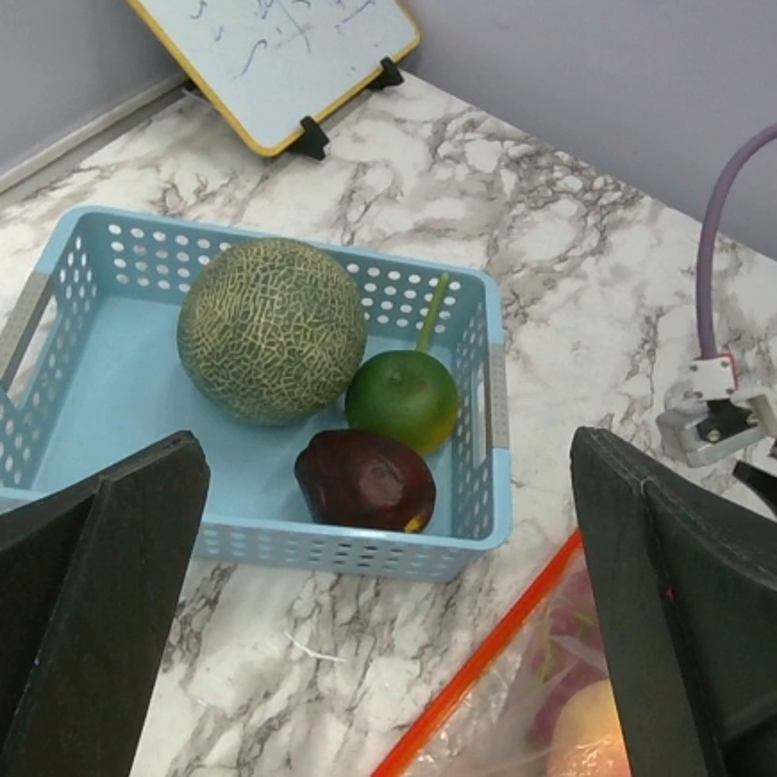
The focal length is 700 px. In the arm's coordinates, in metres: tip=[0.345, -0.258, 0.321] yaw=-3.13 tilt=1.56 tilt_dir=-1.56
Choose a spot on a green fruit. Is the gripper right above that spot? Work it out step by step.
Green fruit: pixel (404, 393)
Going straight down, the gripper lands at: (297, 739)
Offset right in the picture ≈ 0.046 m
Offset up in the picture ≈ 0.190 m
Picture right, in the arm's axes = (cos(yaw), sin(yaw)) = (cos(-3.13), sin(-3.13)) = (-1.000, -0.012)
Picture up, in the arm's axes = (-sin(yaw), cos(yaw)) = (0.012, -1.000)
Move = offset right · picture right + offset up · picture up = 0.046 · (-1.000, -0.012) + 0.190 · (0.012, -1.000) = (-0.044, -0.191) m
Target = tip + move = (0.345, -0.258) + (-0.044, -0.191) = (0.301, -0.449) m
Length of the move = √((-0.044)² + (-0.191)²) = 0.196 m
Lined up (within 0.02 m)? 0.196 ≥ 0.02, so no
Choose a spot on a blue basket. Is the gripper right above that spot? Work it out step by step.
Blue basket: pixel (83, 384)
Going straight down, the gripper lands at: (297, 739)
Offset right in the picture ≈ -0.167 m
Offset up in the picture ≈ 0.208 m
Picture right, in the arm's axes = (cos(yaw), sin(yaw)) = (cos(-3.13), sin(-3.13)) = (-1.000, -0.012)
Picture up, in the arm's axes = (-sin(yaw), cos(yaw)) = (0.012, -1.000)
Move = offset right · picture right + offset up · picture up = -0.167 · (-1.000, -0.012) + 0.208 · (0.012, -1.000) = (0.169, -0.206) m
Target = tip + move = (0.345, -0.258) + (0.169, -0.206) = (0.514, -0.464) m
Length of the move = √(0.169² + (-0.206)²) = 0.266 m
Lined up (within 0.02 m)? 0.266 ≥ 0.02, so no
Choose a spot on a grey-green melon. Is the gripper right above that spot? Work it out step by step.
Grey-green melon: pixel (274, 322)
Going straight down, the gripper lands at: (297, 739)
Offset right in the picture ≈ -0.040 m
Offset up in the picture ≈ 0.189 m
Picture right, in the arm's axes = (cos(yaw), sin(yaw)) = (cos(-3.13), sin(-3.13)) = (-1.000, -0.012)
Picture up, in the arm's axes = (-sin(yaw), cos(yaw)) = (0.012, -1.000)
Move = offset right · picture right + offset up · picture up = -0.040 · (-1.000, -0.012) + 0.189 · (0.012, -1.000) = (0.042, -0.189) m
Target = tip + move = (0.345, -0.258) + (0.042, -0.189) = (0.387, -0.447) m
Length of the move = √(0.042² + (-0.189)²) = 0.194 m
Lined up (within 0.02 m)? 0.194 ≥ 0.02, so no
